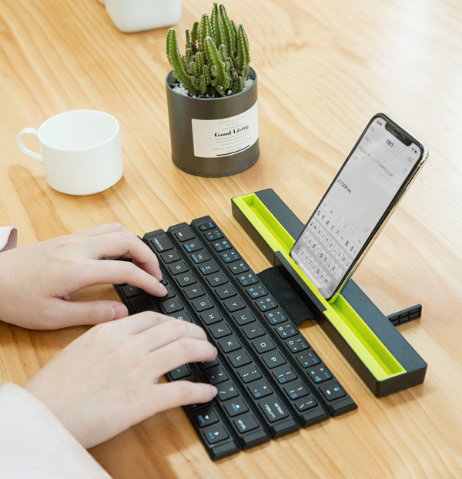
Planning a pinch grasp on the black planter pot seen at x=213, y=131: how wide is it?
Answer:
Somewhere near 8.7 centimetres.
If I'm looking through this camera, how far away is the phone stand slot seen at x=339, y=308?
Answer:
Roughly 75.3 centimetres from the viewpoint.
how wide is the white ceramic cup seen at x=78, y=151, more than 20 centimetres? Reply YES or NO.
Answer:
NO
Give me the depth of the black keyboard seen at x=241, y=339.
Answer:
Estimated at 73.4 centimetres.
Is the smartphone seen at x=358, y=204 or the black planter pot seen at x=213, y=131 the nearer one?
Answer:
I'd say the smartphone.
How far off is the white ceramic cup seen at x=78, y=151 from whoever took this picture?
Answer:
Roughly 86.1 centimetres.
